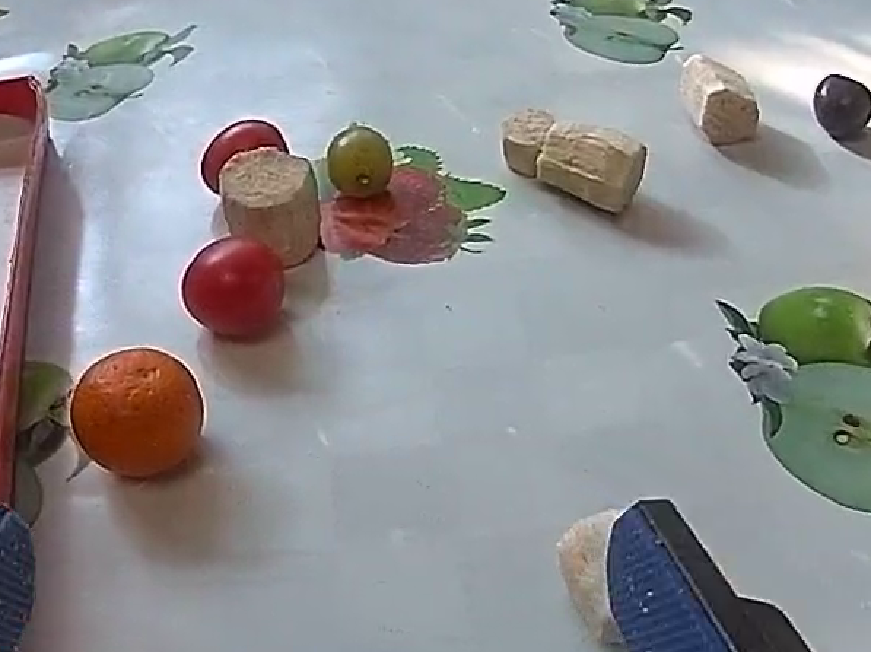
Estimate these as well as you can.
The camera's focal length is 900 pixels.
[request] What does the small orange @ (132, 398) measure across?
[reply] 37 mm
[request] What's the red tomato @ (229, 280)'s width?
[reply] 32 mm
[request] In this picture, how far from the camera is the red tomato @ (229, 280)?
[reply] 274 mm
